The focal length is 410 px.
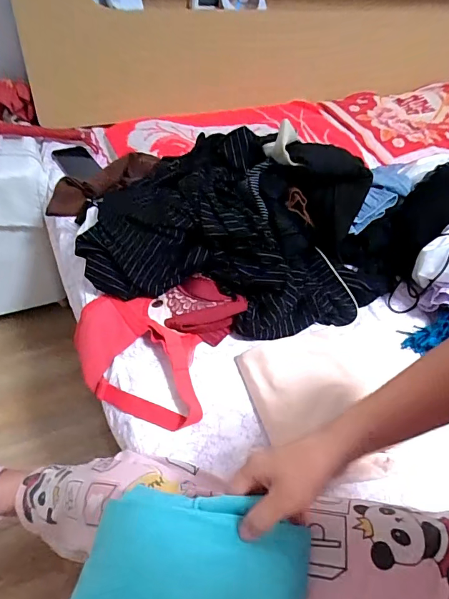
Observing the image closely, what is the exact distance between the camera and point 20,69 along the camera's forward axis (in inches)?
41.39

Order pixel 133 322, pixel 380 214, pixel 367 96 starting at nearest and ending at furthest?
1. pixel 133 322
2. pixel 380 214
3. pixel 367 96

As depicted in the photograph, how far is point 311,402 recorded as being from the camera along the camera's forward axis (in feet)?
1.852

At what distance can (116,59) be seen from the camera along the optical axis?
43.47 inches

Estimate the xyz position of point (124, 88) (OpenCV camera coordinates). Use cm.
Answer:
(-29.9, -62.9, 121.8)

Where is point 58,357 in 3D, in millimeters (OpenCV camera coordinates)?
(-446, 154, 1109)

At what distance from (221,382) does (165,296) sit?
0.570 feet

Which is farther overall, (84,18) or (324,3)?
(324,3)

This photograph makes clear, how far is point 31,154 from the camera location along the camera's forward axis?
87.9cm

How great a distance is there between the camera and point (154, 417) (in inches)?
22.23

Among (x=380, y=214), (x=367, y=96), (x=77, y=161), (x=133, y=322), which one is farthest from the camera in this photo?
(x=367, y=96)

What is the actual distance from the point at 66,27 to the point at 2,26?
0.543 feet

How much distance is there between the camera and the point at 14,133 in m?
0.920

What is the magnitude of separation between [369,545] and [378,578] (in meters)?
0.025

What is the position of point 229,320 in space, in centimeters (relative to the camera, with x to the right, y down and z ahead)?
(0.9, 3.4, 66.4)

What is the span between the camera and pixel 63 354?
1.113 metres

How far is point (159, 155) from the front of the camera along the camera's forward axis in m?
0.906

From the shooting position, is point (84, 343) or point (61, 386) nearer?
point (84, 343)

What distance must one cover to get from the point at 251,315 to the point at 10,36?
89.2 centimetres

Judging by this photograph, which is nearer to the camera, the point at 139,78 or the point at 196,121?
the point at 196,121

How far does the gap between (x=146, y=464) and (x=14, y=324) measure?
779 millimetres

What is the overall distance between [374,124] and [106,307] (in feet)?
3.088

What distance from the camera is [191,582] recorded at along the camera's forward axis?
327mm
